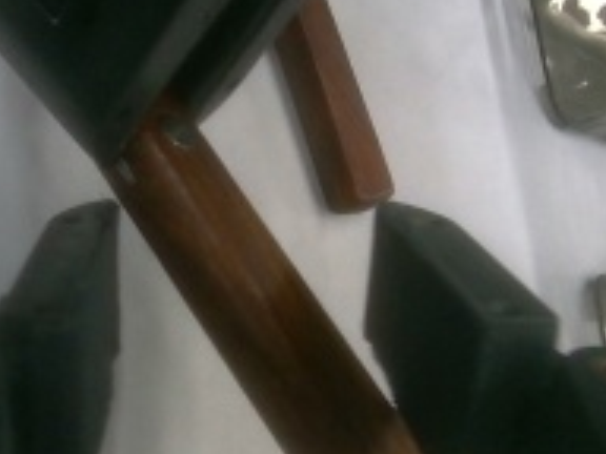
### Camera distance of the spot at <348, 171>?
158mm.

### Camera distance of the spot at <67, 118>?
80mm.

### Camera distance of the spot at <531, 367>?
72mm.

### Camera distance of the spot at <503, 288>?
77mm.

